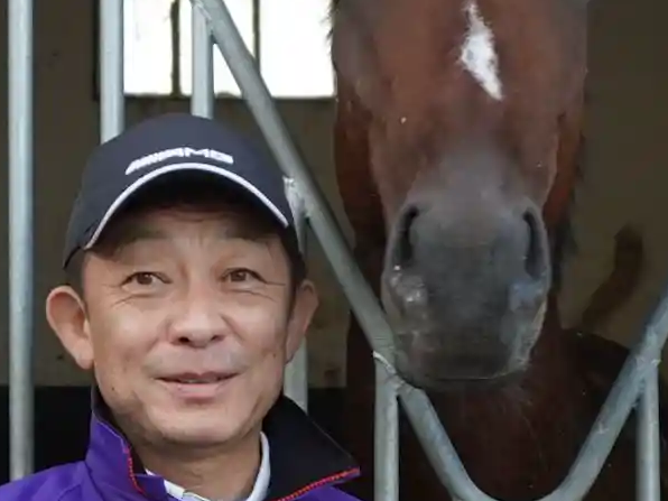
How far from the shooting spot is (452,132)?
2.25m

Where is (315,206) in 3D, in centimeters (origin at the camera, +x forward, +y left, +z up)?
(237, 2, 6)

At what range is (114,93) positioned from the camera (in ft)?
7.62

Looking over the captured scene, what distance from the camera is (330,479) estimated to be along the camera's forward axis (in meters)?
1.73

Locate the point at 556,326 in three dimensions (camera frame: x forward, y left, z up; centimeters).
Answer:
(305, -37, -13)

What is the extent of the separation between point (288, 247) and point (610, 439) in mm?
714

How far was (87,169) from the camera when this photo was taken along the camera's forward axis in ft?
5.80

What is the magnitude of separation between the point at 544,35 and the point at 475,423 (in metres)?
0.72

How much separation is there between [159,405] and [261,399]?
0.09 meters

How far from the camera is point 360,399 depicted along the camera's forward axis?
3.12 m

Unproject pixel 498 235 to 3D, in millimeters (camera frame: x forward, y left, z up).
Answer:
(2104, -186, 16)

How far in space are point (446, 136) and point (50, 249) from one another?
576 cm

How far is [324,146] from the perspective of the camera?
786 cm

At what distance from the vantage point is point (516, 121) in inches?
89.7

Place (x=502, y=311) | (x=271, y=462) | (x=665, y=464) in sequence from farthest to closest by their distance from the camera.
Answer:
(x=665, y=464) > (x=502, y=311) > (x=271, y=462)

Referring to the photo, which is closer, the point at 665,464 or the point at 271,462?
the point at 271,462

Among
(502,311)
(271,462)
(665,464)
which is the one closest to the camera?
(271,462)

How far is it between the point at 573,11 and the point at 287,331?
868mm

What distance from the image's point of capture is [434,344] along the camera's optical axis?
2.08 meters

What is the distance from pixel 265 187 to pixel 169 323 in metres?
0.15

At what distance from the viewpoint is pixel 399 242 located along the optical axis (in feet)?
7.06

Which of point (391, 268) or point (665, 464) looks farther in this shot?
point (665, 464)

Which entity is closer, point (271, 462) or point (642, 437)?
point (271, 462)
